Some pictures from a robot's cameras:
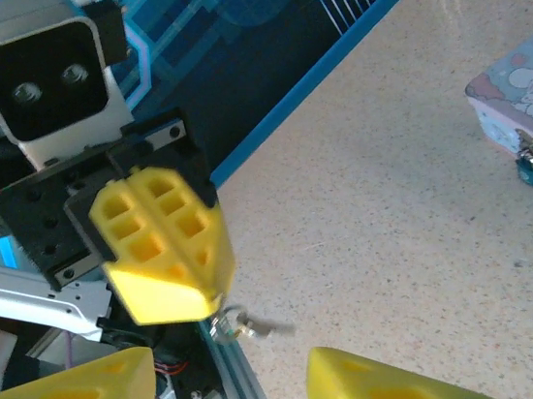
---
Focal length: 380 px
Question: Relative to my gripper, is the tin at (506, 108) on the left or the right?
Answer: right

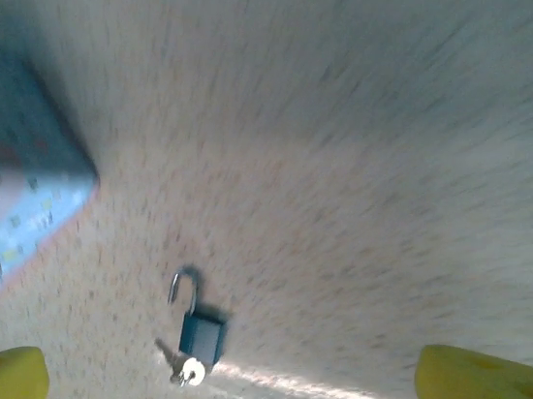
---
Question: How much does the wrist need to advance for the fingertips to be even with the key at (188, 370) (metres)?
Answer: 0.099

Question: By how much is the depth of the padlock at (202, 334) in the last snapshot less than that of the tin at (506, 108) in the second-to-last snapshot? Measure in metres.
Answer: 0.119

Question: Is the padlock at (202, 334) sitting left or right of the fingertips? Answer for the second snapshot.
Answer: left

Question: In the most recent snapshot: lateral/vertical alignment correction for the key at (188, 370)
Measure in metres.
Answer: 0.023 left, 0.111 down

